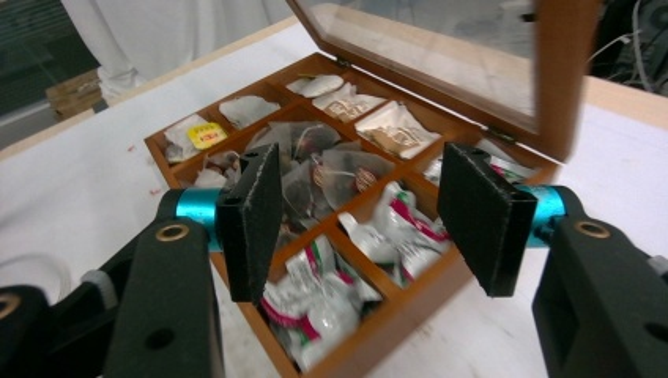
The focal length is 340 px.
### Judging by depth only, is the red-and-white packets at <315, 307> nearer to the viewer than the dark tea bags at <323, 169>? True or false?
true

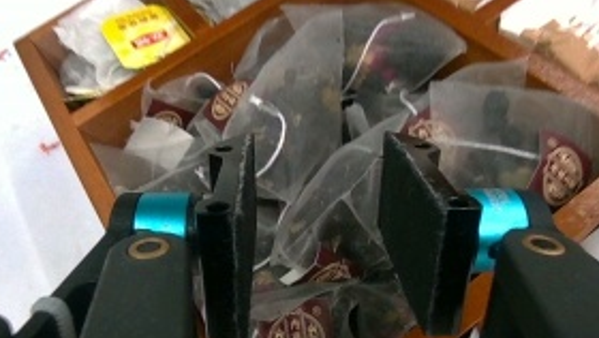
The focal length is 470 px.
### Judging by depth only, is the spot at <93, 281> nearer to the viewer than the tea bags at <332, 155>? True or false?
true

